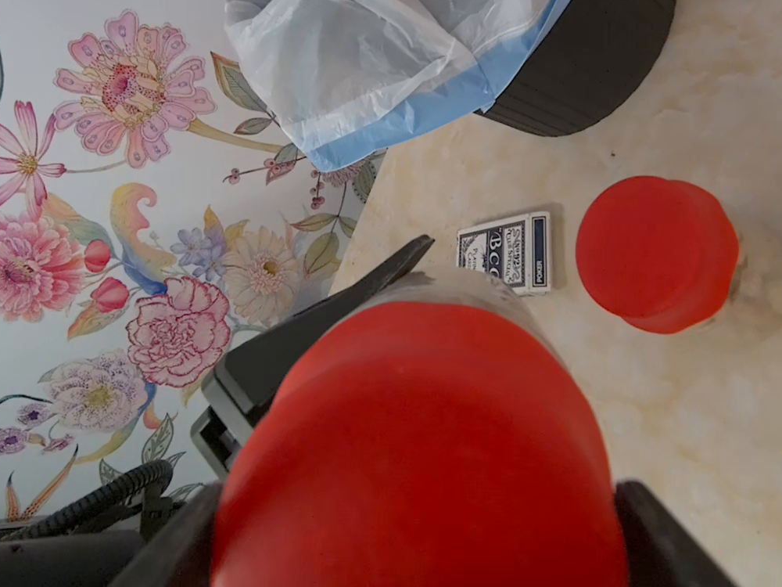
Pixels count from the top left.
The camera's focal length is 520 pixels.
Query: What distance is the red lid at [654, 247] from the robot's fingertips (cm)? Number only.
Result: 18.9
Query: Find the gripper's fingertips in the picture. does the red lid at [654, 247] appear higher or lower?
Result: higher
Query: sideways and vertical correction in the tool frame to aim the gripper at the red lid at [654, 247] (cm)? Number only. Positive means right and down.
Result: 10.7, 3.1
